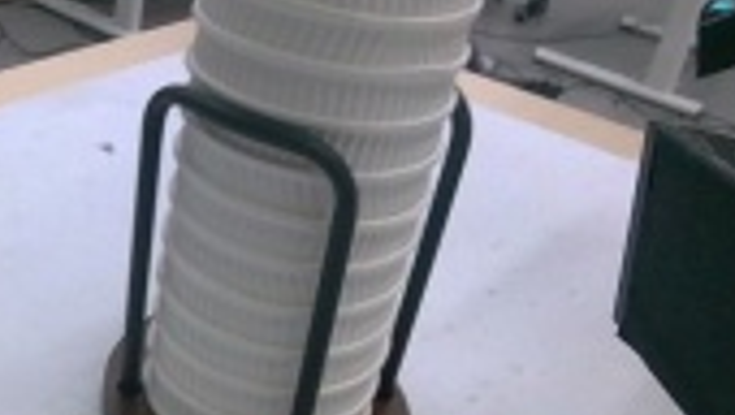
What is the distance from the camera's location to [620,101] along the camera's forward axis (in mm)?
2824

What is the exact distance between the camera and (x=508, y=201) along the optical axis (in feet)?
1.77

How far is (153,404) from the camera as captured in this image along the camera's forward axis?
304mm

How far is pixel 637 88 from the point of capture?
9.266 feet

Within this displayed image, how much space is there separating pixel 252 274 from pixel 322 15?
3.03 inches

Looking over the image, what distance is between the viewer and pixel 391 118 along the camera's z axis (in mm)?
248

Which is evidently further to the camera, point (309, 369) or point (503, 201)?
point (503, 201)

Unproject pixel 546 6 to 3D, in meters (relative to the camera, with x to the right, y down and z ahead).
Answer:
(0.622, -0.723, 3.497)

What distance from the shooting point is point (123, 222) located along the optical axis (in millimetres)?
429

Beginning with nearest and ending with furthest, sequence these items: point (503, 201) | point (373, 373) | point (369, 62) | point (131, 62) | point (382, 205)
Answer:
point (369, 62) → point (382, 205) → point (373, 373) → point (503, 201) → point (131, 62)

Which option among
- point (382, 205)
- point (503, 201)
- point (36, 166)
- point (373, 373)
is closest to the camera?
point (382, 205)

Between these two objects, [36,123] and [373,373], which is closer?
[373,373]

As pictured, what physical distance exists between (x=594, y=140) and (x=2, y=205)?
407 millimetres

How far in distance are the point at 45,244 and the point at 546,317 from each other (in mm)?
225

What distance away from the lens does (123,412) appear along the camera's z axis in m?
0.30

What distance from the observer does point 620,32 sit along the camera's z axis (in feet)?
11.19

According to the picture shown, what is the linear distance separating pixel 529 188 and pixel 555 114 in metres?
0.15

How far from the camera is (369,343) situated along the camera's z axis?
292 mm

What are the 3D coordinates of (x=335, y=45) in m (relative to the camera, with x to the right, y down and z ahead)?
(-0.009, -0.040, 0.234)

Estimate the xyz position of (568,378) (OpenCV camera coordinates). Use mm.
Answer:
(78, 68, 403)

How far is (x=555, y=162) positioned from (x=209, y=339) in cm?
37.1

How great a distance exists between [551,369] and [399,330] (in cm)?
10.0

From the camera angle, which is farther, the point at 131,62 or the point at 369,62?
the point at 131,62
